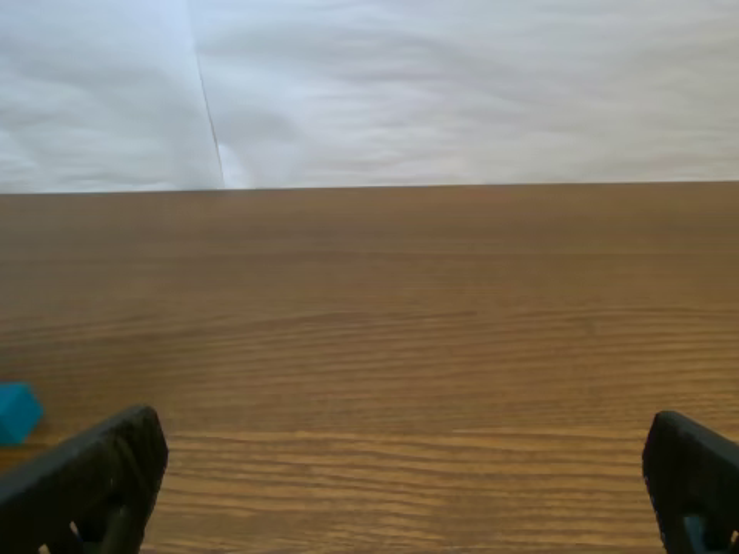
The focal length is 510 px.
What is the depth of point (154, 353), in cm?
37.8
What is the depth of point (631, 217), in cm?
53.7
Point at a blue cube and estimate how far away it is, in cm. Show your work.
Pixel: (0, 413)
Edge pixels: (0, 382), (0, 447)
Apparent span = 447 - 382 = 65 px
Physical span ≈ 4.0 cm
Depth = focal length × physical span / apparent span = 510 × 4.0 / 65 = 31.4 cm
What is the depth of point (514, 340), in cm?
37.7
